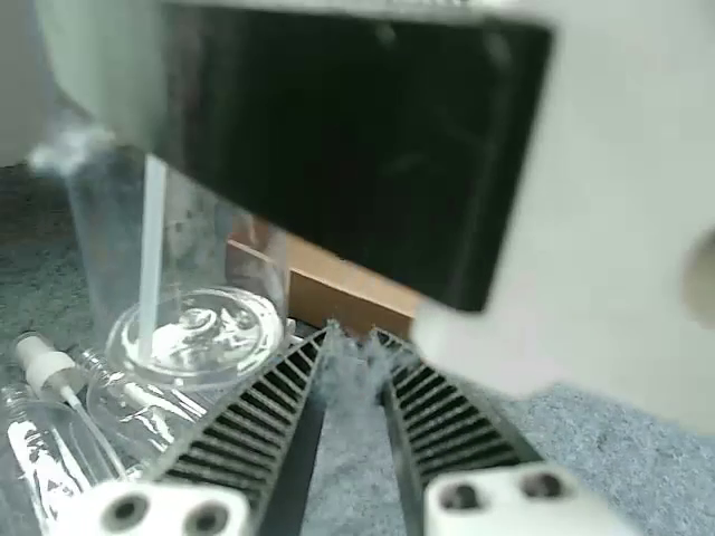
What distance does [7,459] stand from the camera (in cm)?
24.1

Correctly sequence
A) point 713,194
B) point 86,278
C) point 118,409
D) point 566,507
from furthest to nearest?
point 86,278
point 118,409
point 566,507
point 713,194

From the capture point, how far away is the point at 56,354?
0.291 m

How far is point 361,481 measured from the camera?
0.271 m

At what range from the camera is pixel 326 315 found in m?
0.318

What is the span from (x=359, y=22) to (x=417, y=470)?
7.2cm

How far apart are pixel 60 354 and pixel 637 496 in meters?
0.347

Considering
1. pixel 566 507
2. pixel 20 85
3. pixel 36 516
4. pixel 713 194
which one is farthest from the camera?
pixel 20 85

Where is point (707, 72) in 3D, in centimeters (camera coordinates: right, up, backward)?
(2.5, 1.4, -3.6)

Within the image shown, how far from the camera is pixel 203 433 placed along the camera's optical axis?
9.5 cm

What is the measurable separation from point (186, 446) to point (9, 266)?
1.065 ft

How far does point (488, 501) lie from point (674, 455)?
0.327m

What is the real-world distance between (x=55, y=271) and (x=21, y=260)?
0.025 m

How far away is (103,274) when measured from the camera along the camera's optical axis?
1.163 feet

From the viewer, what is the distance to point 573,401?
1.151 ft

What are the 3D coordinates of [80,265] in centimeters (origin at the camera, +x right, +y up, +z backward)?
(-19.5, 0.0, -35.7)

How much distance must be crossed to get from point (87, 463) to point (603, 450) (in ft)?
0.978

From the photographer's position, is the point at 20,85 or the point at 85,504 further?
the point at 20,85

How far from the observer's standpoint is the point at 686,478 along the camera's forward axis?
0.315 meters

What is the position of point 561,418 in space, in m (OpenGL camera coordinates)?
(0.135, -0.101, -0.336)

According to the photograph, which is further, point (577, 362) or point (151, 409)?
point (151, 409)

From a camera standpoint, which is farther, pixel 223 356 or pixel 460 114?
pixel 223 356

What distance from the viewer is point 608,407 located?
1.158 feet
